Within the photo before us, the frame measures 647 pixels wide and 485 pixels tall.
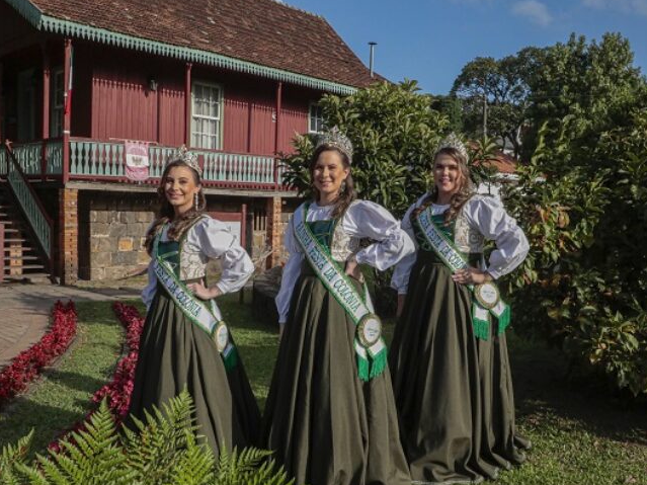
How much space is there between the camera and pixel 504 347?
4020mm

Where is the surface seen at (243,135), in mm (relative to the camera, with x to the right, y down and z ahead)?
(-1983, -2667, 16764)

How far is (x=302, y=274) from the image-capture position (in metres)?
3.51

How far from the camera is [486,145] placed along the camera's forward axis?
6684 mm

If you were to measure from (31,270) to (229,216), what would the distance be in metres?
4.53

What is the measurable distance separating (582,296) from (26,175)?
1164cm

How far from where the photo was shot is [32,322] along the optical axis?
8.45m

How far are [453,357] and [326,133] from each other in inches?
58.3

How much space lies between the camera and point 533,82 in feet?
135

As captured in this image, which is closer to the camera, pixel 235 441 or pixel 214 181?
pixel 235 441

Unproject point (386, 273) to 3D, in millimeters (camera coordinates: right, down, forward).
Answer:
(741, 370, 7884)

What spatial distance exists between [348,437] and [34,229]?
10.9 metres

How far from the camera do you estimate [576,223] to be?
4.60 m

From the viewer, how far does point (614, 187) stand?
476 cm

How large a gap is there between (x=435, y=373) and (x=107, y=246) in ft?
34.8

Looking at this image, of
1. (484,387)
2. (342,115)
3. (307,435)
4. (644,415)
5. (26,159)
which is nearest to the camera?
(307,435)

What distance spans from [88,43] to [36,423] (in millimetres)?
10678

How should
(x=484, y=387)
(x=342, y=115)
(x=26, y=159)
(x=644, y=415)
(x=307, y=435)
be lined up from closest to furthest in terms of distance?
1. (x=307, y=435)
2. (x=484, y=387)
3. (x=644, y=415)
4. (x=342, y=115)
5. (x=26, y=159)

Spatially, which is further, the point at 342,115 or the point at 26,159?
the point at 26,159

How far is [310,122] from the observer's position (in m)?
18.5

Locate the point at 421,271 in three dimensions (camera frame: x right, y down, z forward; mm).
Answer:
(580, 173, 3937)

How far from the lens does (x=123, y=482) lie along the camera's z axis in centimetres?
158
